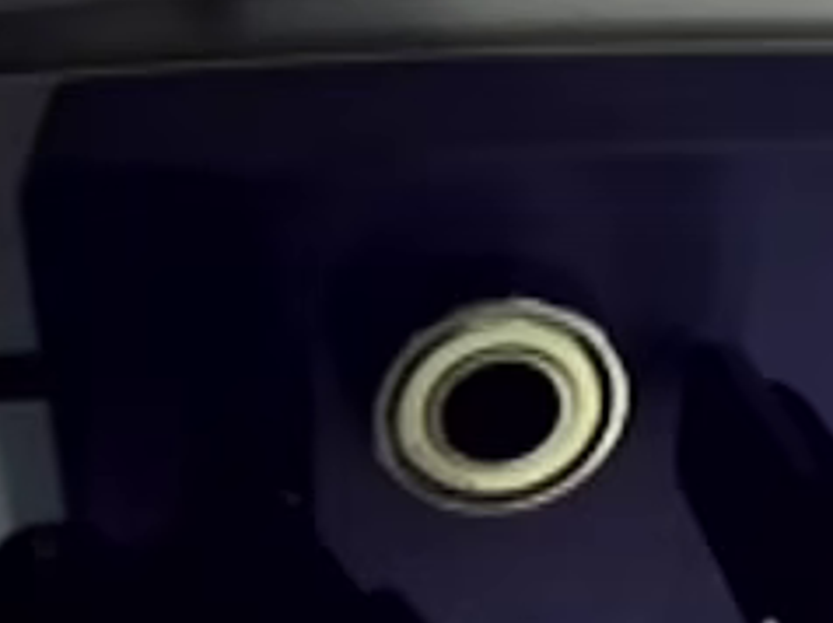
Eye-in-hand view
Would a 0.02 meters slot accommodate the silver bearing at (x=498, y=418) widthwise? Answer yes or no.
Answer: no
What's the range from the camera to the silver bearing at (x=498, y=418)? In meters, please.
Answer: 0.180 meters
